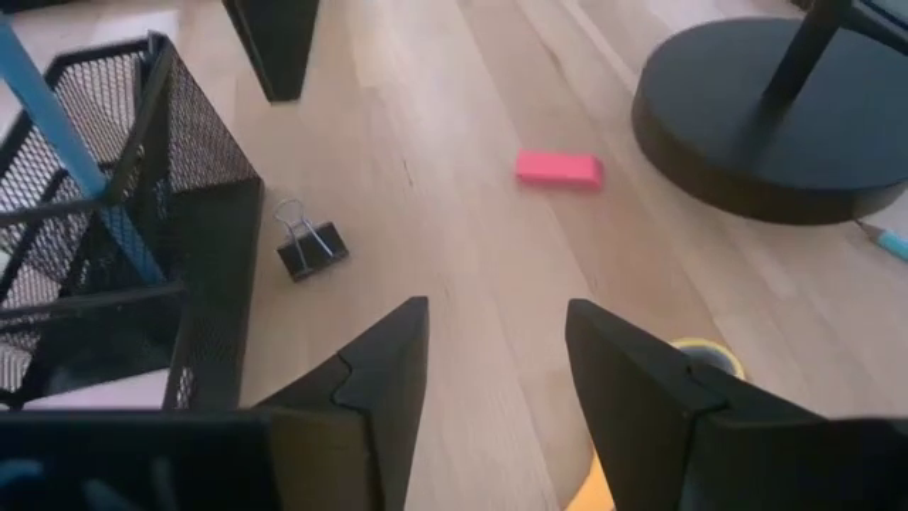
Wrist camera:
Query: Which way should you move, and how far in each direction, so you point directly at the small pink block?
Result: Slide 1.7 inches right and 0.3 inches up.
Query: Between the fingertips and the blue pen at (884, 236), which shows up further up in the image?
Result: The blue pen at (884, 236) is further up in the image.
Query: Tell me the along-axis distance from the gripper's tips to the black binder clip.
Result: Looks like 5.2 inches.
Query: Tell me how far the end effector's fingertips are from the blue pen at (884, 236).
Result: About 9.2 inches.
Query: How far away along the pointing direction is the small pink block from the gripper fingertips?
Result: Still 6.8 inches.
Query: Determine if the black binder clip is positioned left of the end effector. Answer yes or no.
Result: Yes
